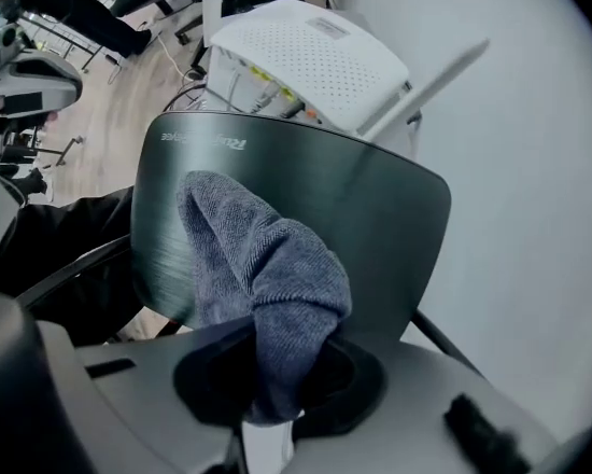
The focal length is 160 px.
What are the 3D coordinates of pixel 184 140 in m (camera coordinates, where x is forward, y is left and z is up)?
(0.092, 0.080, 0.070)

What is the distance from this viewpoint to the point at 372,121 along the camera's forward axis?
0.114 m

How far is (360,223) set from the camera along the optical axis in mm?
105

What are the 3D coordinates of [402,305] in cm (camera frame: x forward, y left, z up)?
(11.8, -8.8, -5.6)

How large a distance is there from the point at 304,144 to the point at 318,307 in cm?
9.6

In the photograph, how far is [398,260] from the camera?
0.111 metres

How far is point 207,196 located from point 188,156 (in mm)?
32

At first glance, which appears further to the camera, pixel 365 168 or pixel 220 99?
pixel 220 99

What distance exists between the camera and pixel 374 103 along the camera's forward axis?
0.341 ft

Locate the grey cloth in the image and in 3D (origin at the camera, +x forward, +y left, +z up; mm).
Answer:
(264, 278), at (92, 18, -24)

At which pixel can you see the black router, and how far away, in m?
(377, 212), 0.105 m

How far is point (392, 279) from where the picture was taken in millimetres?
113

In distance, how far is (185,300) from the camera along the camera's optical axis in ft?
0.374

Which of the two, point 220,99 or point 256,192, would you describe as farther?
point 220,99

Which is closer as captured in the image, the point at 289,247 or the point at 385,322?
the point at 289,247

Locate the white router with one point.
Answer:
[308,63]

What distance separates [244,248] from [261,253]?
12 mm

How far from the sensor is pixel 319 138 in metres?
0.096

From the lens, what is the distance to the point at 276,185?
10.0 centimetres

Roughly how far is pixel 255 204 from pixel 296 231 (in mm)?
33
